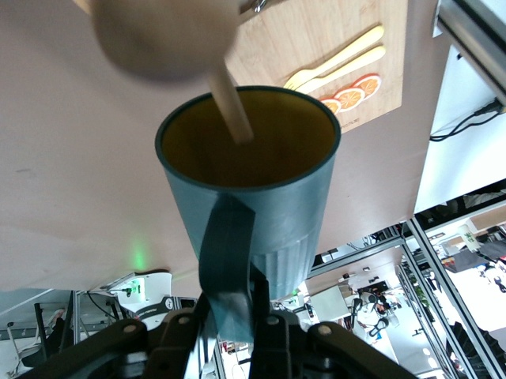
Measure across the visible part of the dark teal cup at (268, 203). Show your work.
True size ≈ 6.8 cm
Opposite edges: (187, 231), (329, 183)
Apparent size = √((329 − 187)² + (231 − 183)²) = 150 px
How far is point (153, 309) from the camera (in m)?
1.030
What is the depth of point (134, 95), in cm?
41.1
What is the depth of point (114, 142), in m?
0.477
